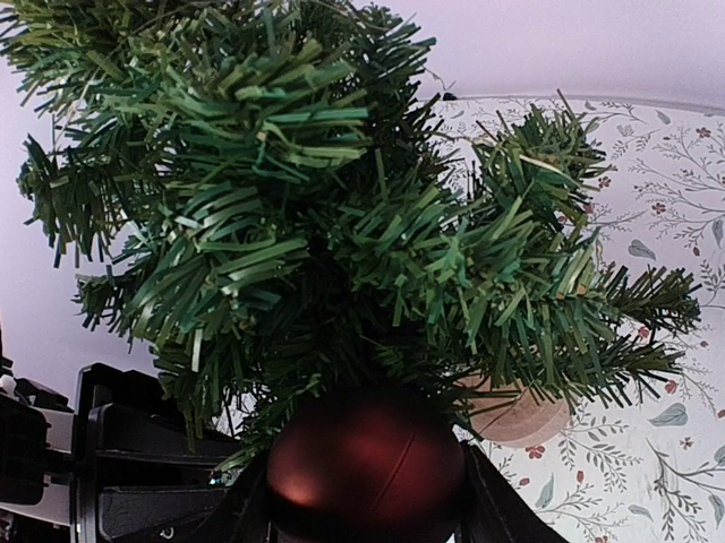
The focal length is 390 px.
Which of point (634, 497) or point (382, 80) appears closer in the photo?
point (382, 80)

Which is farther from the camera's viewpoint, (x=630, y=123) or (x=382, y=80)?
(x=630, y=123)

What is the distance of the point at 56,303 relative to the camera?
540 mm

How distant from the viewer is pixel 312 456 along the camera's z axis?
6.8cm

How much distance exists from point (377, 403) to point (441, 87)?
0.704 metres

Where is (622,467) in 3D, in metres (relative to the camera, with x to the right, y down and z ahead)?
(0.205, 0.158, 0.232)

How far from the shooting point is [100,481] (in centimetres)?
10.9

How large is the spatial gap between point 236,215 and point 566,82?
564 mm

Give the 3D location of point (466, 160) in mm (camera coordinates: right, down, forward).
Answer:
(147, -158, 531)

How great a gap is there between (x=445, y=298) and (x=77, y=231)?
100 mm

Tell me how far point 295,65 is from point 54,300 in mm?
727

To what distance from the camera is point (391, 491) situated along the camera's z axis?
6.4cm

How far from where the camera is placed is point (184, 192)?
0.087m

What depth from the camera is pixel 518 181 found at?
0.101 meters

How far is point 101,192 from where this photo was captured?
0.093m

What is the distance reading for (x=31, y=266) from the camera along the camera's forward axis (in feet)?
1.629

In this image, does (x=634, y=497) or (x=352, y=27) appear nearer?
(x=352, y=27)

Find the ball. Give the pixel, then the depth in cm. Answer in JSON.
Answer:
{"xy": [365, 475], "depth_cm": 6.5}
